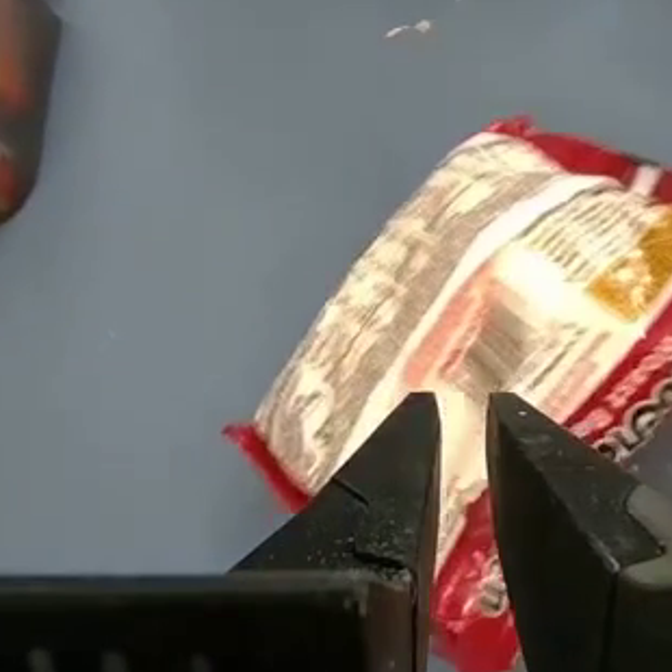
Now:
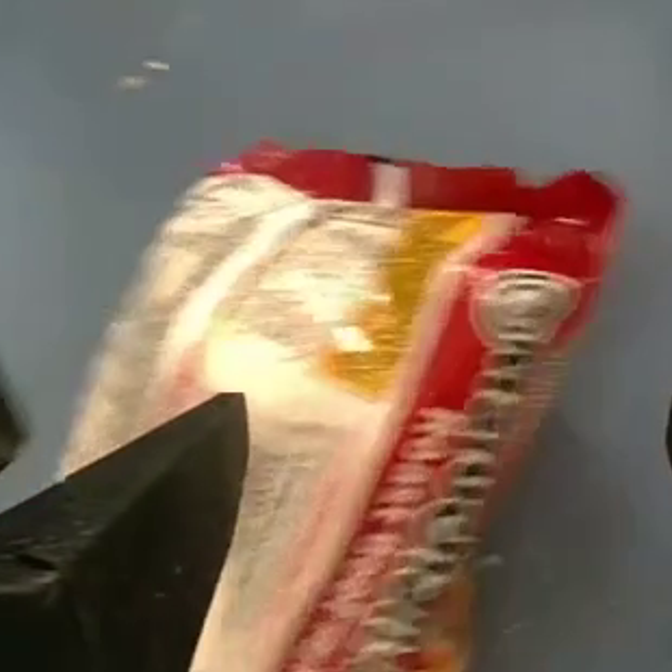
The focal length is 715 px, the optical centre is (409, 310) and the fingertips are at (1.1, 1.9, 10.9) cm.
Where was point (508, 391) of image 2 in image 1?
out of view
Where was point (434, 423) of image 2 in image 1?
[670, 347]
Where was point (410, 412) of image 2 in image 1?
[652, 338]
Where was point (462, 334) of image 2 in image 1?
out of view
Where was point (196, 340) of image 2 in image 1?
[497, 247]
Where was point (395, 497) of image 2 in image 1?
[623, 389]
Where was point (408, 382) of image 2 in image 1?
[655, 318]
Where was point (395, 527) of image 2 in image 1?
[614, 411]
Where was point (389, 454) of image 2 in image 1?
[634, 364]
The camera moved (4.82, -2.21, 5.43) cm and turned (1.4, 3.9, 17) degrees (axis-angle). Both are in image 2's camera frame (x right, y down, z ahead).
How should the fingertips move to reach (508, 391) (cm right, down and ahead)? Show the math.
Match in image 1: out of view, so can't triangulate
Depth ≈ 11.6 cm
Right of the camera = (x − centre x) × depth / focal length = (508 − 409) × 11.6 / 715 = 1.6 cm
Down from the camera = (y − centre y) × depth / focal length = (391 − 310) × 11.6 / 715 = 1.3 cm
Offset = (right, down, depth) − fingertips = (1.6, 1.3, 11.6) − (1.1, 1.9, 10.9) = (0.5, -0.6, 0.7) cm
If I closed now, would that point be between the fingertips? maybe
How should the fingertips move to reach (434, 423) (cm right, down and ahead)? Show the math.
Match in image 1: (670, 347)
Lens distortion: small
Without the rotation = (670, 347) rotated by (-1.4, -3.9, -17) degrees = (619, 294)
Shift in x = 619 − 434 = 185 px
Pixels from centre = 619 − 409 = 210 px
Depth = (focal length × move right − pixels from centre × move ahead) / shift = (715 × 4.82 − 210 × 5.43) / 185 = (3446.3 − 1140.3) / 185 = 2306 / 185 = 12.5 cm
Right of the camera = (x − centre x) × depth / focal length = (434 − 409) × 12.5 / 715 = 0.4 cm
Down from the camera = (y − centre y) × depth / focal length = (423 − 310) × 12.5 / 715 = 2.0 cm
Offset = (right, down, depth) − fingertips = (0.4, 2.0, 12.5) − (1.1, 1.9, 10.9) = (-0.7, 0.1, 1.6) cm
If I closed now, would that point be between the fingertips? maybe
